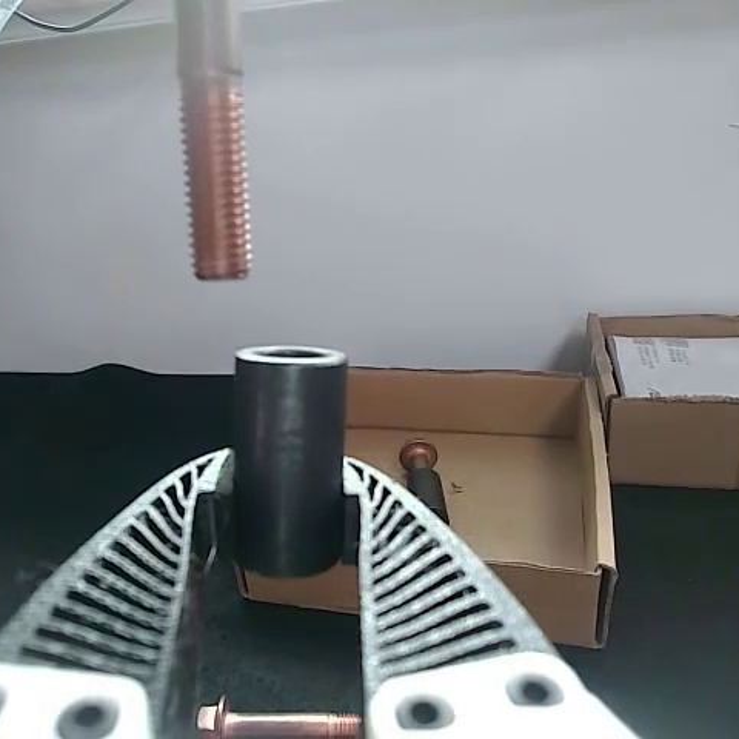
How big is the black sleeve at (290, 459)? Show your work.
Real size ≈ 3.9 cm
Edges: (290, 347), (290, 576)
Size in the image = 576 − 347 = 229 px
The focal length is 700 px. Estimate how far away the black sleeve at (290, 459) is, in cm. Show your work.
Distance = focal length × real size ÷ size in the image = 700 × 3.9 ÷ 229 = 11.9 cm
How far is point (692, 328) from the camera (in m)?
0.42
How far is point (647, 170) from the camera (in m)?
0.41
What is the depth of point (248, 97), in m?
0.45
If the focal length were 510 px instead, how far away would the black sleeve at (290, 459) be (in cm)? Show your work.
Distance = focal length × real size ÷ size in the image = 510 × 3.9 ÷ 229 = 8.7 cm
